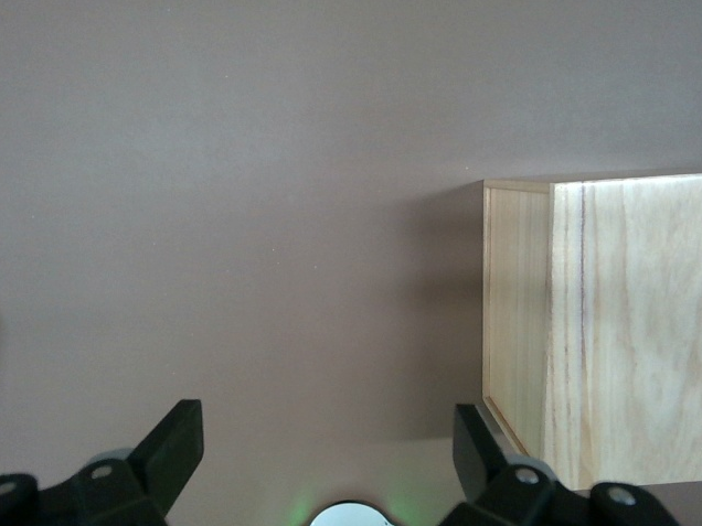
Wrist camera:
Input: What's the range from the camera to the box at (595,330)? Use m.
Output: Looks like 0.433 metres.
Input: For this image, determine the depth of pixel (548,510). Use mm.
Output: I'd say 98 millimetres.
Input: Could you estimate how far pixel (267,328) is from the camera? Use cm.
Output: 65.4 centimetres from the camera.
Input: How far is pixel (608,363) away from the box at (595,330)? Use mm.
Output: Approximately 40 millimetres.
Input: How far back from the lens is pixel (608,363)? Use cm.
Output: 43.9 centimetres from the camera.
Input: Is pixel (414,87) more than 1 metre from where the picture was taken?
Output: no
